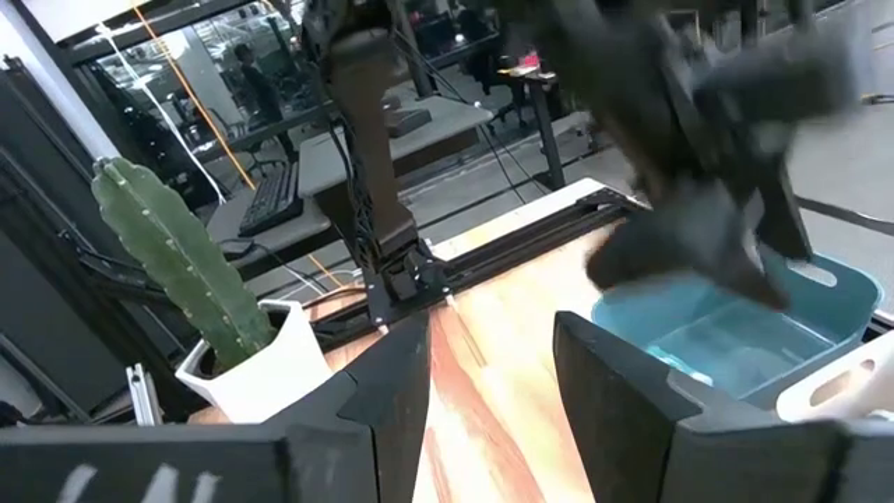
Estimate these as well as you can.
Q: If only the gripper can be moved, which way, left or right, should it go in the camera image to line up with the cactus?
A: left
Q: If this photo were rotated 360 degrees, which side would the cactus be on, right or left?
A: left
